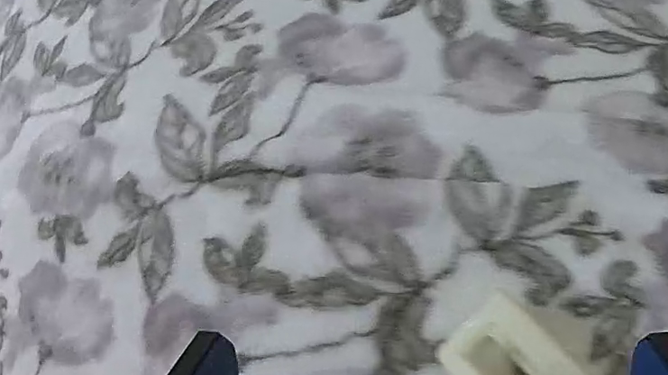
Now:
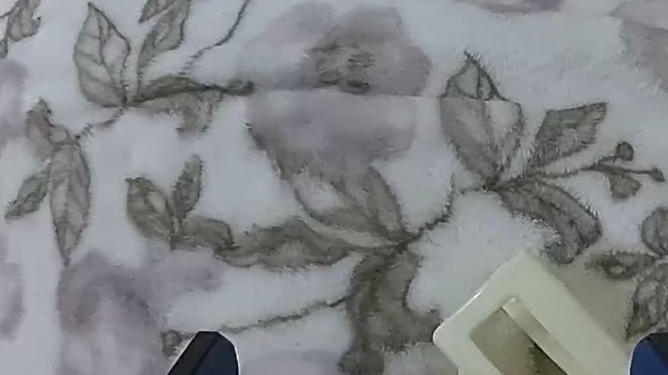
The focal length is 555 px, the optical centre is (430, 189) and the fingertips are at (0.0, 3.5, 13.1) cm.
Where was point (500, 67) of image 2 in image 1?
[493, 155]
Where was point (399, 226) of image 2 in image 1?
[415, 277]
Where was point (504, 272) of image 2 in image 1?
[488, 309]
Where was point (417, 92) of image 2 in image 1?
[430, 175]
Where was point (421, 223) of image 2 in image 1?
[432, 274]
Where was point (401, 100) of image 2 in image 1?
[417, 182]
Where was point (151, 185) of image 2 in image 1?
[224, 243]
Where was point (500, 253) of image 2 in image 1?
[489, 295]
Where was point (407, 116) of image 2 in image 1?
[422, 194]
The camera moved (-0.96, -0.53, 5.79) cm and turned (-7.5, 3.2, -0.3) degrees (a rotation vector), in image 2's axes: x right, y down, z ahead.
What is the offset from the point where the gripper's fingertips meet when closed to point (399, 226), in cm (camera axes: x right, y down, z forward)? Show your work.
Same point in image 1: (415, 277)
Lens distortion: small
Corrected for the turn = (415, 277) rotated by (7.5, -3.2, 0.3) degrees = (384, 204)
Disparity in y = 204 - 226 = -22 px
Pixels from centre = 204 - 189 = 15 px
Depth = (focal length * move down - pixels from centre * move ahead) / disparity = (555 * (-0.53) - 15 * 5.79) / (-22) = (-294.15 - 86.85) / (-22) = -381 / (-22) = 17.3 cm
Right of the camera = (x - centre x) * depth / focal length = (399 - 430) * 17.3 / 555 = -1.0 cm
Down from the camera = (y - centre y) * depth / focal length = (226 - 189) * 17.3 / 555 = 1.2 cm
From the fingertips = (right, down, depth) - fingertips = (-1.0, 1.2, 17.3) - (0.0, 3.5, 13.1) = (-1.0, -2.3, 4.2) cm
Would the fingertips close on that exact spot? no
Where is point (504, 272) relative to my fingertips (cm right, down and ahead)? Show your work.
Same point in image 1: (488, 309)
Lens distortion: small
Corrected for the turn = (488, 309) rotated by (7.5, -3.2, 0.3) degrees = (456, 234)
Disparity in x = 456 - 504 = -48 px
Pixels from centre = 456 - 430 = 26 px
Depth = (focal length * move right - pixels from centre * move ahead) / disparity = (555 * (-0.96) - 26 * 5.79) / (-48) = (-532.8 - 150.54) / (-48) = -683.34 / (-48) = 14.2 cm
Right of the camera = (x - centre x) * depth / focal length = (504 - 430) * 14.2 / 555 = 1.9 cm
Down from the camera = (y - centre y) * depth / focal length = (272 - 189) * 14.2 / 555 = 2.1 cm
From the fingertips = (right, down, depth) - fingertips = (1.9, 2.1, 14.2) - (0.0, 3.5, 13.1) = (1.9, -1.4, 1.1) cm
Would the fingertips close on that exact spot? maybe
